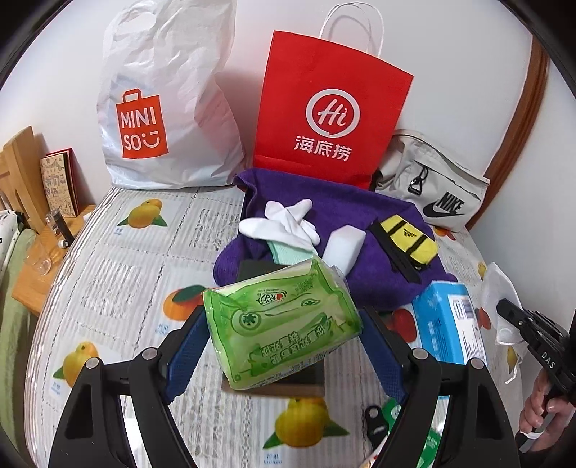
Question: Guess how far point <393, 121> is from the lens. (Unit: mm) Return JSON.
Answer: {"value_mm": 288}

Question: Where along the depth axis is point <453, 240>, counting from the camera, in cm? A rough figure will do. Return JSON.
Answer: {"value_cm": 43}

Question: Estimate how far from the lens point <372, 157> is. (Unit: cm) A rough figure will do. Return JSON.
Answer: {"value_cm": 34}

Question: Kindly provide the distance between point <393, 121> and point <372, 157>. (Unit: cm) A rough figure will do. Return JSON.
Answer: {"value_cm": 8}

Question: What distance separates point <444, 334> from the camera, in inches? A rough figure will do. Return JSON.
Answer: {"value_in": 8}

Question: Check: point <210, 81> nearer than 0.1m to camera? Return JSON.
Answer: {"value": false}

